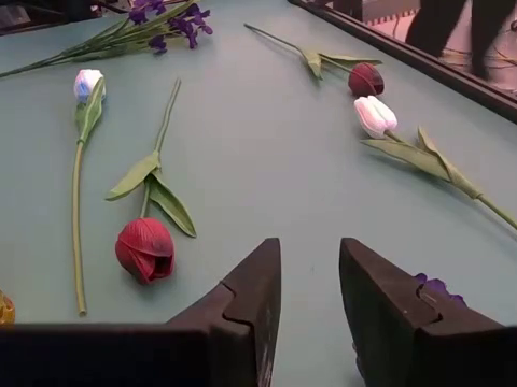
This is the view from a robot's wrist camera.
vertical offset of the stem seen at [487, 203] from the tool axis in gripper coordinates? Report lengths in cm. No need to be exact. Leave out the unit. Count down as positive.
4
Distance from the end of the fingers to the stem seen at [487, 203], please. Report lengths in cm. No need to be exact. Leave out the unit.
21
